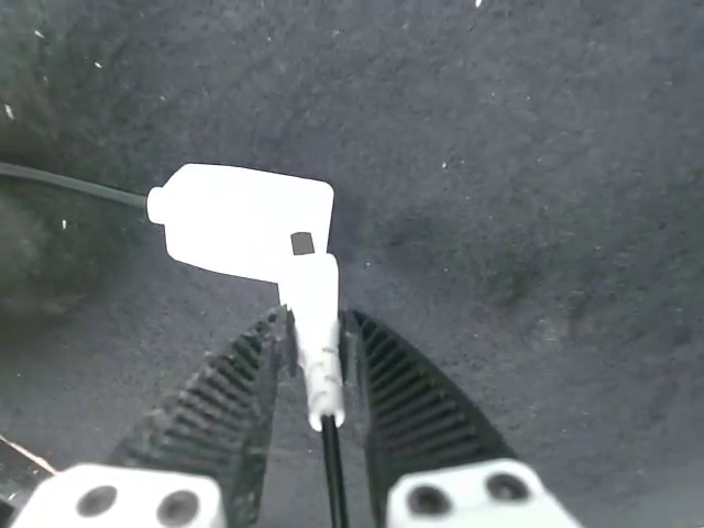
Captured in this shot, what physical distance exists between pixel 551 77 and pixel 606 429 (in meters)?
0.146

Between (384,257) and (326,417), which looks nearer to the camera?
(326,417)

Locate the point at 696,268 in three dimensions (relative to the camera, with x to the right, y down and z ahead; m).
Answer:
(0.114, 0.004, 0.163)

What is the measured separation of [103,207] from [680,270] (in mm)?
192

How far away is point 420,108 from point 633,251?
0.276 feet

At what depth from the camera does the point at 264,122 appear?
0.149 metres

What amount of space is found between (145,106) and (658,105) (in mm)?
146

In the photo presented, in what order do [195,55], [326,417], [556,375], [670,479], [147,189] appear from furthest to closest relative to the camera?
[670,479] > [556,375] > [147,189] > [195,55] > [326,417]

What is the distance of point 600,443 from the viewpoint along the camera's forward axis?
209 mm

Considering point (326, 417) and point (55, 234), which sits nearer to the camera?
point (326, 417)

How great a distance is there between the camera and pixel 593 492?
0.739ft

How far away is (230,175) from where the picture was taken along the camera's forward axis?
0.148 meters

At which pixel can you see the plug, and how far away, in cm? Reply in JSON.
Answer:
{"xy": [314, 288], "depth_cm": 12.1}

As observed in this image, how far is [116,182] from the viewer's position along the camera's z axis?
16.3cm

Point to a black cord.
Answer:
[331,463]

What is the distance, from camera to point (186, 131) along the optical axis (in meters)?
0.153

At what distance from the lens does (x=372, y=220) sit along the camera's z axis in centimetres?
16.3

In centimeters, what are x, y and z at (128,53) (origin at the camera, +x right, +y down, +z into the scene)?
(-6.2, -5.8, 14.2)

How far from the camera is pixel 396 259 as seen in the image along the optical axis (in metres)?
0.170
